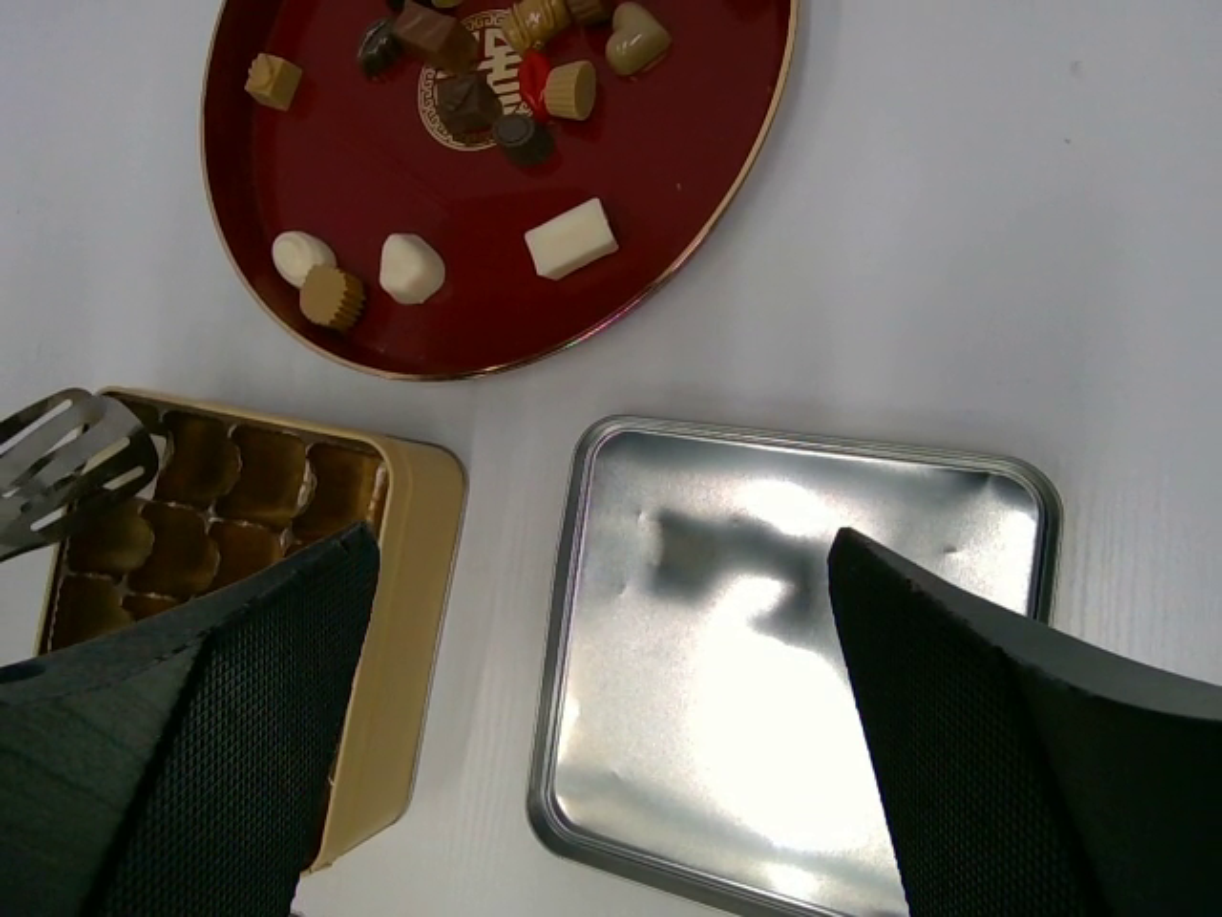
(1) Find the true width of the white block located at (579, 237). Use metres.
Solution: roughly 0.024 metres
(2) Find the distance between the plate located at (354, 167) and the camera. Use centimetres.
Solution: Depth: 38.1 centimetres.
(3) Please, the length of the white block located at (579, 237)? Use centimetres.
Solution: Around 3.6 centimetres, longest side.
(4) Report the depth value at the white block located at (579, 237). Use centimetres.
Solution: Looks like 31.7 centimetres.
